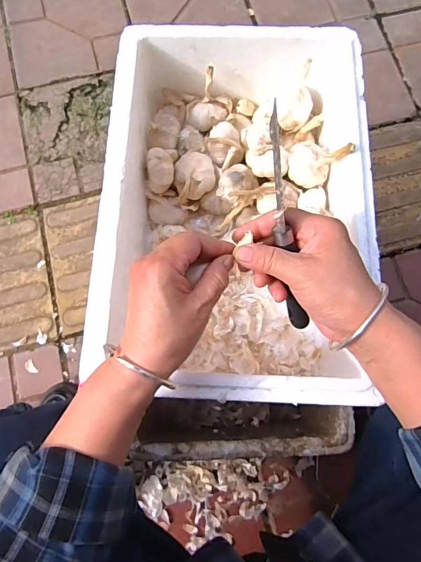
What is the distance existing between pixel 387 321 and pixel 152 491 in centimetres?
62.6

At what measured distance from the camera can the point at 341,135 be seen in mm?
540

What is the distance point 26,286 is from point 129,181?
0.503m

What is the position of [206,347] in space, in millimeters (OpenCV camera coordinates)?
(-5, 87, 510)

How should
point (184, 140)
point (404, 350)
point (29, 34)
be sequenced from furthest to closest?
point (29, 34) > point (184, 140) > point (404, 350)

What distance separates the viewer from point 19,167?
89.0 centimetres

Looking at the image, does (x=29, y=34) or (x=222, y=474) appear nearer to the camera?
(x=222, y=474)

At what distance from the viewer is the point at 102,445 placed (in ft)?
0.869

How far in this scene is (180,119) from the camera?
1.856 feet

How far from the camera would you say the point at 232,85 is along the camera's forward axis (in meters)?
0.544

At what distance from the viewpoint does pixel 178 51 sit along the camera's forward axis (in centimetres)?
49.8

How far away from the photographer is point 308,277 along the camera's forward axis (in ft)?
0.926

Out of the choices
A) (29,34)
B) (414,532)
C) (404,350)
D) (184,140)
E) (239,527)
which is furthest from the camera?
(29,34)

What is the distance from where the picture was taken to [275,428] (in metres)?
0.715

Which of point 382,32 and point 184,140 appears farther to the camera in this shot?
point 382,32

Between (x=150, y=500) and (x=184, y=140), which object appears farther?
(x=150, y=500)

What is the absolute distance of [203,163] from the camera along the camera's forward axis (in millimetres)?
514

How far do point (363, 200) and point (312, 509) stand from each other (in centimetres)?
59.2

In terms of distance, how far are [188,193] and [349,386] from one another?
31.1cm

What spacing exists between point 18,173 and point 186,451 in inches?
28.41

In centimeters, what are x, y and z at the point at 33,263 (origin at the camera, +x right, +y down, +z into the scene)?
(-37.9, -3.7, 83.9)

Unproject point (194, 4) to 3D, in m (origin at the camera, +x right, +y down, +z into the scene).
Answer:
(-0.041, -0.710, 1.006)

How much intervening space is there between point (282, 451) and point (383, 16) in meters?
1.083
